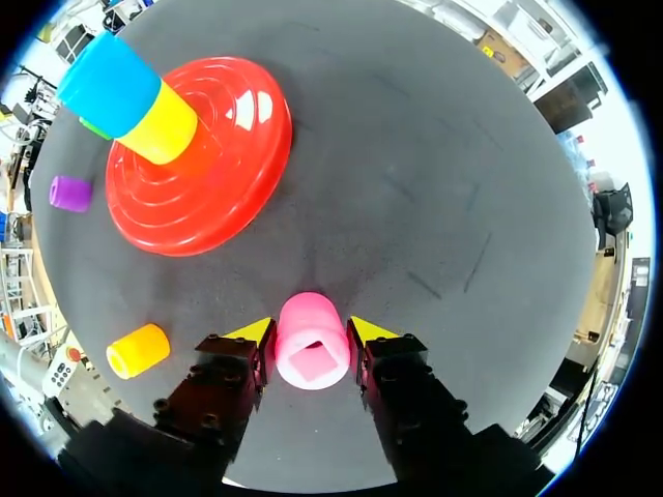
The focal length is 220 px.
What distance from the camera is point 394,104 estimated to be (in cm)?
14.3

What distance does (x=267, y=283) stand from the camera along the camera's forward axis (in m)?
0.138

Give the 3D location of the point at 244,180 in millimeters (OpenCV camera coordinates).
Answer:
(-43, -35, 119)

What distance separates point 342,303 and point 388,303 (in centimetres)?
3.2

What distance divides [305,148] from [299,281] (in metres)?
0.089

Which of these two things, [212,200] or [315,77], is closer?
[212,200]

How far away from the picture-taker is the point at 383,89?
0.143 metres

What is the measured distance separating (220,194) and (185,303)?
0.087 m

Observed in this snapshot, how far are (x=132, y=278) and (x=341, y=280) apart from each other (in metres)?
0.177

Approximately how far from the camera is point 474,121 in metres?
0.143

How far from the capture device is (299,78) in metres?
0.143

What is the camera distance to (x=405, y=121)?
0.467 ft

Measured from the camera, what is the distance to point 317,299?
126 mm

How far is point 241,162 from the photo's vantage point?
11.9cm

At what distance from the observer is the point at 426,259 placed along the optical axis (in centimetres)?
13.9

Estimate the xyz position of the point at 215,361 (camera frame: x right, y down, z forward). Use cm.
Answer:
(-3.7, 4.4, 6.4)

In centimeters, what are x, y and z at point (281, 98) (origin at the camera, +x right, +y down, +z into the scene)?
(-2.5, -9.7, 12.4)

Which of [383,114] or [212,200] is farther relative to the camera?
[383,114]

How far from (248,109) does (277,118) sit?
22 millimetres

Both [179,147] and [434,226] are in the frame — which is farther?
[434,226]

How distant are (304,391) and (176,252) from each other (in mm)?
135
